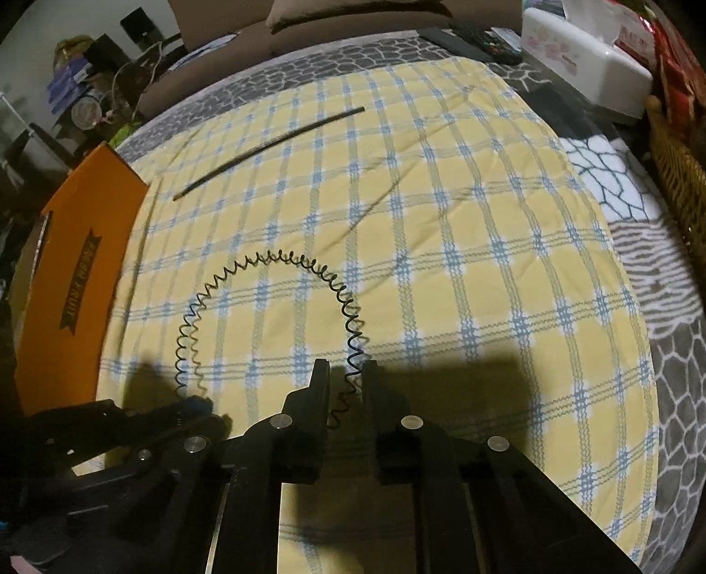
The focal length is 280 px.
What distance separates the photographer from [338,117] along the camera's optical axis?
232mm

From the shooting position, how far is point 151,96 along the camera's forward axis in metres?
0.688

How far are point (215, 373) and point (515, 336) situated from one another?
170 mm

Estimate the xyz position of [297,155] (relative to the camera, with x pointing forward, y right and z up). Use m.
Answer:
(0.218, -0.046, 0.112)

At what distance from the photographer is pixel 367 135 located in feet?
0.690

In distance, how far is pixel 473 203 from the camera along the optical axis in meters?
0.161

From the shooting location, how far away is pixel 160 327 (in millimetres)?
174

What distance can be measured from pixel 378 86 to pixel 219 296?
26.1cm

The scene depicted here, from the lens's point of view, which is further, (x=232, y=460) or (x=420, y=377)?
(x=420, y=377)

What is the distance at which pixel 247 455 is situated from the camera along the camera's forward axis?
0.060 m

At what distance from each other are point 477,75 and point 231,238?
30.8 cm

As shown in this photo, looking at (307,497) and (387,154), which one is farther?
(387,154)

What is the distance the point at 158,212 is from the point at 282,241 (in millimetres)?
176

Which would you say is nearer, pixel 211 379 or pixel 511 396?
pixel 511 396

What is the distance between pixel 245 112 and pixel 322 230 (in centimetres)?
24.1

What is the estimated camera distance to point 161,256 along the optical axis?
0.679 ft

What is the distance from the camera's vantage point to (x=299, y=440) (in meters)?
0.070

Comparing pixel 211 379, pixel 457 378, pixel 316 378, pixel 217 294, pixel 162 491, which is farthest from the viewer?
pixel 217 294

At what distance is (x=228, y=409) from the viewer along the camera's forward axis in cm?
13.9

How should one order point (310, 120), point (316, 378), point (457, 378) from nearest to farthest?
1. point (316, 378)
2. point (457, 378)
3. point (310, 120)

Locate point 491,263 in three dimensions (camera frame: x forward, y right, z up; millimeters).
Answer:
(143, 77, 13)

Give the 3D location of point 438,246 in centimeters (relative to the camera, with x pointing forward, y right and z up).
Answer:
(15.4, 4.8, 2.3)

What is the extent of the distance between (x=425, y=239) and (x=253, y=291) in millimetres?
109
